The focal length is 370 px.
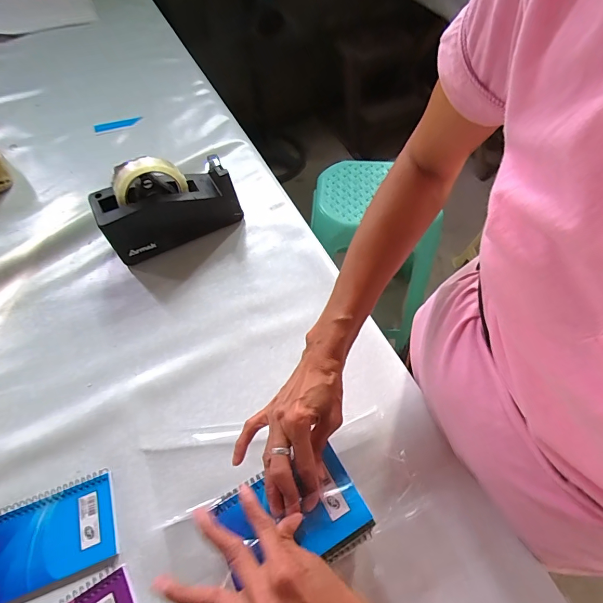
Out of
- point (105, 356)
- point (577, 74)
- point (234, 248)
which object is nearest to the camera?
point (577, 74)

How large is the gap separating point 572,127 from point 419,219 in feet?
0.666

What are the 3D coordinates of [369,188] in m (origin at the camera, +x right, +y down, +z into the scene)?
(0.186, -0.310, 1.008)

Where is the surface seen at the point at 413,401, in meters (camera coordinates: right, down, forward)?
(0.136, 0.121, 0.446)

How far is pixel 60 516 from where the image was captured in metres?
0.389

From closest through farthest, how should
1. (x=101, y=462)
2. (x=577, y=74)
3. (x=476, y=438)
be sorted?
(x=577, y=74), (x=476, y=438), (x=101, y=462)

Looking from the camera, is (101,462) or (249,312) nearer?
(101,462)

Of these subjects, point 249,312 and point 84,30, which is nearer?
point 249,312

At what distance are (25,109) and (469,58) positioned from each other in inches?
39.02

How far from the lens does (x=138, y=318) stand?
20.67 inches

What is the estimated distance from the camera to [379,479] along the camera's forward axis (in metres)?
0.399

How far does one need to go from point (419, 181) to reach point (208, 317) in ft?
1.080

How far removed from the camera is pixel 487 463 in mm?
333

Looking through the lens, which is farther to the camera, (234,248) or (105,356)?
(234,248)

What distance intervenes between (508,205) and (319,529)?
0.304 m

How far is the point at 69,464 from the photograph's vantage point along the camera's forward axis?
420mm

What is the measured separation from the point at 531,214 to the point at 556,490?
219mm

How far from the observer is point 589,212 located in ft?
0.527

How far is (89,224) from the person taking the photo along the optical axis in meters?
0.604

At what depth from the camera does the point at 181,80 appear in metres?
0.874

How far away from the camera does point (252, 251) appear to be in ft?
1.916

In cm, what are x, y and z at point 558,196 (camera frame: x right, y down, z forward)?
(12.3, -5.0, 17.6)

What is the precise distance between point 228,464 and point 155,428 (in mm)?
101
